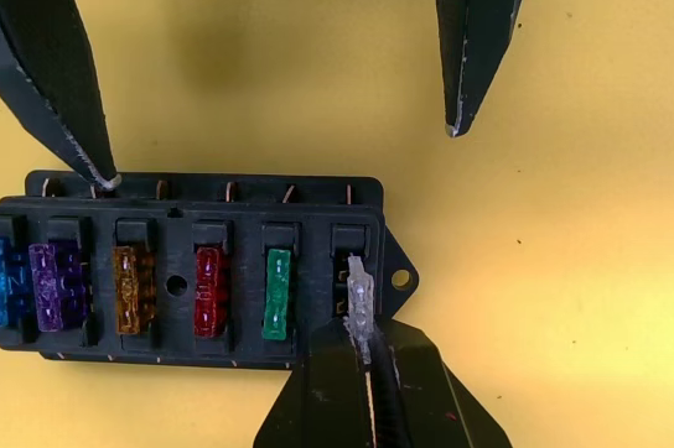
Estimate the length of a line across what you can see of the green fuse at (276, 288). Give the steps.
Real size ≈ 2.1 cm
Edges: (274, 339), (279, 249)
Size in pixels = √((279 − 274)² + (339 − 249)²) = 90 px
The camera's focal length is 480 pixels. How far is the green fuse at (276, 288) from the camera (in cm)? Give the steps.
Distance = focal length × real size / size in pixels = 480 × 2.1 / 90 = 11.2 cm
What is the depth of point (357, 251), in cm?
11.1
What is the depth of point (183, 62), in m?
0.126
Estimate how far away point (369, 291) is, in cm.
10.7
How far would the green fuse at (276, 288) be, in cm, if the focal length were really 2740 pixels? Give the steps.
Distance = focal length × real size / size in pixels = 2740 × 2.1 / 90 = 63.9 cm
